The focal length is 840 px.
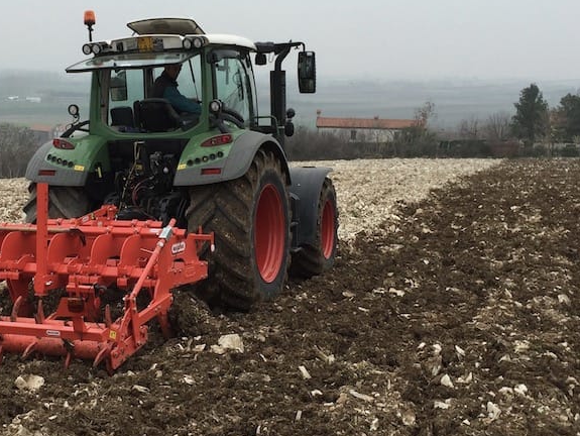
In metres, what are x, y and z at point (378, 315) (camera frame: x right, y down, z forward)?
(0.72, 0.81, 7.21)

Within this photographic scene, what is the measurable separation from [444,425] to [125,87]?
14.1 feet

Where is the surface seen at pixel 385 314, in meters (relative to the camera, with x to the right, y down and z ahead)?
(0.79, 0.80, 7.26)

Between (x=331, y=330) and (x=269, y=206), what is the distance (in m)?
1.48

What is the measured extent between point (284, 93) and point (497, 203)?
8.50 m

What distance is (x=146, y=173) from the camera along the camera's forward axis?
7.38 metres

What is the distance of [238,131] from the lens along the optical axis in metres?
7.12

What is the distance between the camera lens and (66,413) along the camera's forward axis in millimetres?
4535

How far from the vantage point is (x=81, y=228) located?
595 cm

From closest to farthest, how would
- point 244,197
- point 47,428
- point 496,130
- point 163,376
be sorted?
point 47,428 → point 163,376 → point 244,197 → point 496,130

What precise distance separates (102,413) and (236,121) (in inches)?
145

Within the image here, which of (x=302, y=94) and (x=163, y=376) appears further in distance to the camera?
(x=302, y=94)

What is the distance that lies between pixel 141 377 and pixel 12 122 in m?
60.3

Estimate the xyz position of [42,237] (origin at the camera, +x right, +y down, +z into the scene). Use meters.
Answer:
(-1.67, 0.14, 5.57)

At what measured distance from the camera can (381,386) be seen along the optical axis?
5.53 metres

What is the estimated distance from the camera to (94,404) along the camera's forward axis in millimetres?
4737

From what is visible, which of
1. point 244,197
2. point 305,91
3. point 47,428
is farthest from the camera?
point 305,91

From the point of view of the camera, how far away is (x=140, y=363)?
17.9ft

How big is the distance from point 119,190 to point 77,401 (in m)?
3.02

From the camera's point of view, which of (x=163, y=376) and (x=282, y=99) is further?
(x=282, y=99)

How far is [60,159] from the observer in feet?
23.9

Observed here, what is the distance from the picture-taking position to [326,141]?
173 feet

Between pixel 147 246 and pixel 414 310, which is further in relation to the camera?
pixel 414 310
